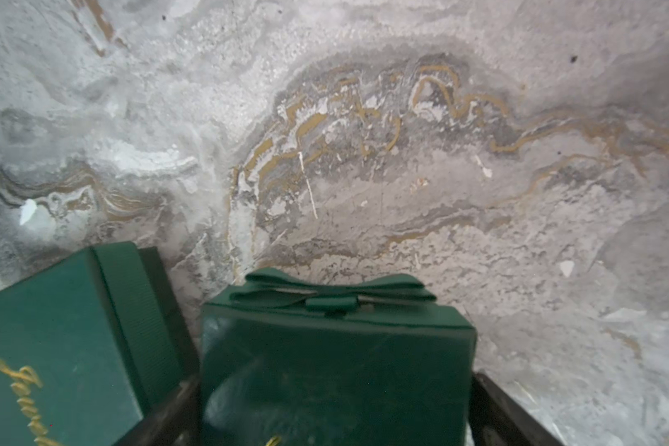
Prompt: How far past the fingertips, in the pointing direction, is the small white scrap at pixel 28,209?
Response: 6.0 centimeters

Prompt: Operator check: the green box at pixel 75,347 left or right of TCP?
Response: left

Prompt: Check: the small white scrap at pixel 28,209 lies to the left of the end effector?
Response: yes

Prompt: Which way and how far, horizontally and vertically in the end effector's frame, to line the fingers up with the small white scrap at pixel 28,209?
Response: 15.0 centimeters to the left / 3.8 centimeters up

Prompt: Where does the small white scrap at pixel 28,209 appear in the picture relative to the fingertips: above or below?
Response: above

